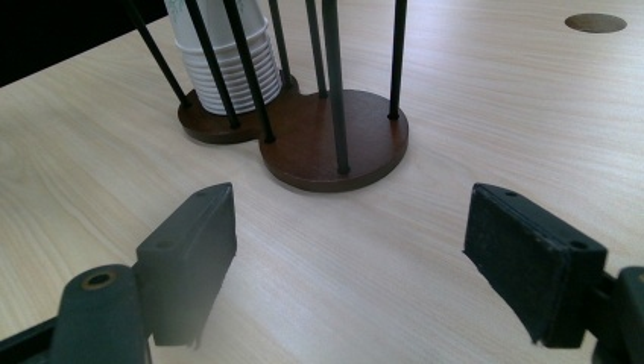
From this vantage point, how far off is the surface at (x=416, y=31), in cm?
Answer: That's 36.2 cm.
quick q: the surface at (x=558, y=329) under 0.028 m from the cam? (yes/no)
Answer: No.
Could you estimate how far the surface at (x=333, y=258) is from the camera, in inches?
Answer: Around 6.9 in.
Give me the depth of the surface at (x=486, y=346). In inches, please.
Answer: Its depth is about 5.4 in.
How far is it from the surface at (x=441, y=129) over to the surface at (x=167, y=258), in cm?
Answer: It's about 21.7 cm.
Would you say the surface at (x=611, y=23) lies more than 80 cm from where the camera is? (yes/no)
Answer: No.
